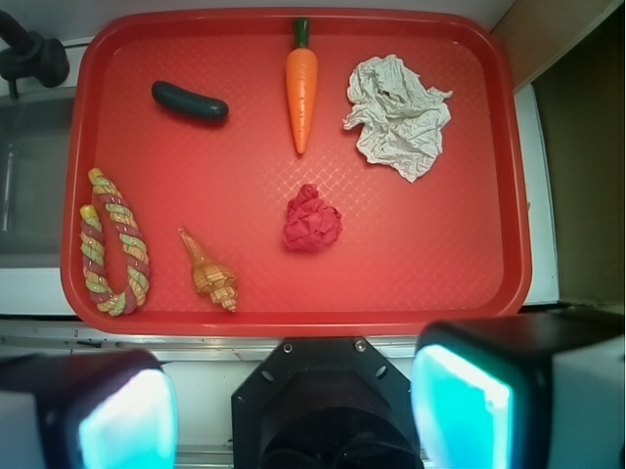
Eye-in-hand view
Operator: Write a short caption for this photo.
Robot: Assorted objects on a tray
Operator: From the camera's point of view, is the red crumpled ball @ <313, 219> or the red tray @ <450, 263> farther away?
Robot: the red tray
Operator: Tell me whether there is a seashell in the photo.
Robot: Yes, there is a pointed, spiral seashell toward the lower left of the tray.
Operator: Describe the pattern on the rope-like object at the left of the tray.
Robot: It has twisted, spiraling stripes in reddish and yellowish tones.
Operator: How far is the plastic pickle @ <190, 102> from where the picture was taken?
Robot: approx. 10.5 inches
